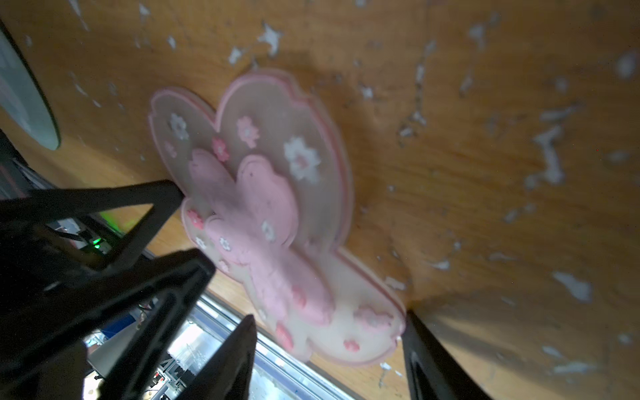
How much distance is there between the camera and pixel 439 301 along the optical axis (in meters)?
0.081

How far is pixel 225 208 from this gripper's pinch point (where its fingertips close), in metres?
0.070

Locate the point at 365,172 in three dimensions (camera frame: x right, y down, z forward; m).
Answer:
(0.014, -0.008, 0.071)

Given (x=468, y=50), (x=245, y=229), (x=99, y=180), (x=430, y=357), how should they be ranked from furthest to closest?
(x=99, y=180)
(x=245, y=229)
(x=430, y=357)
(x=468, y=50)

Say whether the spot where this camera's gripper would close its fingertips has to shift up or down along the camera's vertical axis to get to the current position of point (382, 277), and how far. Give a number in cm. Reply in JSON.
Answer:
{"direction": "up", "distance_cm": 2.1}

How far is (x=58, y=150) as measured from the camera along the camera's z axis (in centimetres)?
23.5

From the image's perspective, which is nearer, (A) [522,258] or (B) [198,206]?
(A) [522,258]

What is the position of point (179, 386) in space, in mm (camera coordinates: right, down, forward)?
(-458, 563, 721)

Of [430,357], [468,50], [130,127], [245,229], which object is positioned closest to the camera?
[468,50]

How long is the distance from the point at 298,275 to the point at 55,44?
187mm

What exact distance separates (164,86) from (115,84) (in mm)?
46

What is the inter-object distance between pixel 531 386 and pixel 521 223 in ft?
0.213

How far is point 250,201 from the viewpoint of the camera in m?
0.100

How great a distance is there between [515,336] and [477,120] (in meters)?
0.068

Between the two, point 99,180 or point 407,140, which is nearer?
point 407,140

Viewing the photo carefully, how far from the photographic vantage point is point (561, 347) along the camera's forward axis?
0.067 meters

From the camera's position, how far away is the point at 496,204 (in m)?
0.058

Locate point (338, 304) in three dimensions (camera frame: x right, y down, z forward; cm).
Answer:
(0.8, 4.5, 10.2)

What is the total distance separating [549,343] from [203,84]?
14.4cm

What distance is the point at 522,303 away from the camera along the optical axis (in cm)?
6.6

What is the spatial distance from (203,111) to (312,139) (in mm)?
53

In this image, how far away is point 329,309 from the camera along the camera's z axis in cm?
10.6

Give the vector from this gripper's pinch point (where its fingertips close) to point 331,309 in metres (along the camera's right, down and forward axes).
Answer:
(0.004, -0.002, 0.010)

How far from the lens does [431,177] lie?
0.062m

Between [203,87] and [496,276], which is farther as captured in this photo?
[203,87]

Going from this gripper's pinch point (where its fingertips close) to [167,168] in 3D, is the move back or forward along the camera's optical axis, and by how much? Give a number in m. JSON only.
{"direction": "forward", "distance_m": 0.037}

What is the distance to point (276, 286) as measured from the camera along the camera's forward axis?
11.7 centimetres
